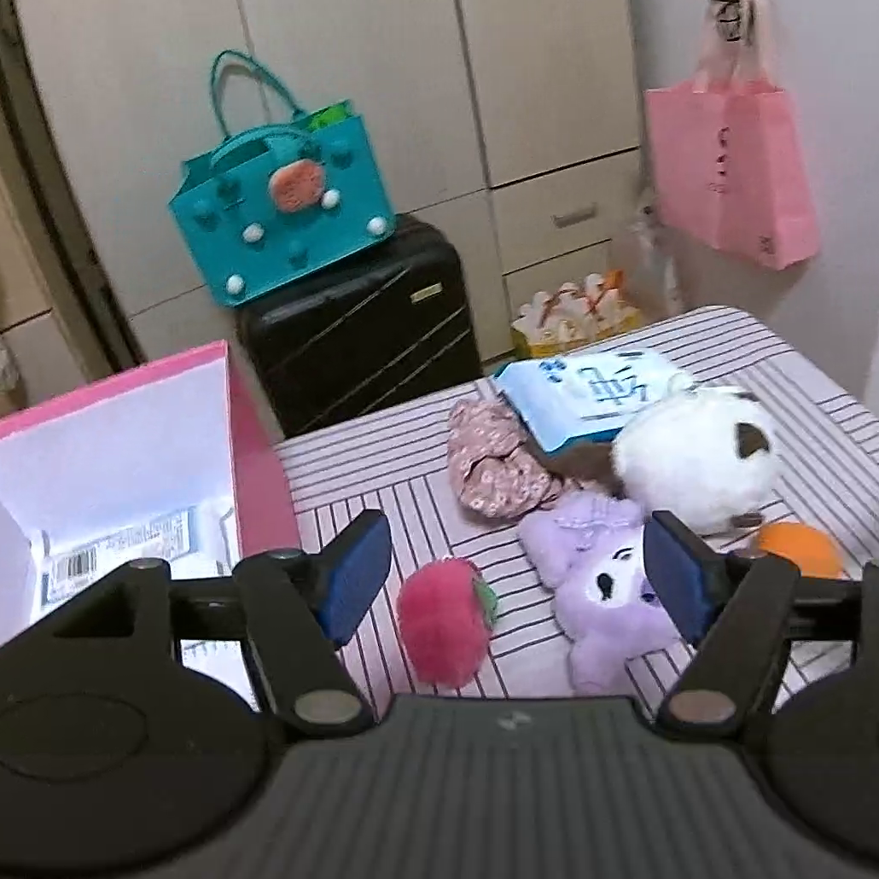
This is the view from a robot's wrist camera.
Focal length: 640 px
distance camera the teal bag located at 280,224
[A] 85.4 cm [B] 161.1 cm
A

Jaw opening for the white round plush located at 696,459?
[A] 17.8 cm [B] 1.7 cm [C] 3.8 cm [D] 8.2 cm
D

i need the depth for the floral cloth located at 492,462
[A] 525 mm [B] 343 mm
B

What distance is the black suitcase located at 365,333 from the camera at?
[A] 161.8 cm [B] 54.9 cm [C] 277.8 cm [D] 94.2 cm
D

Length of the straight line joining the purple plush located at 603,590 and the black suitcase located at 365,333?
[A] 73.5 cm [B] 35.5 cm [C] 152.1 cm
A

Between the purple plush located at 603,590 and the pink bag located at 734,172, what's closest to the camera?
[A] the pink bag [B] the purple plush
B

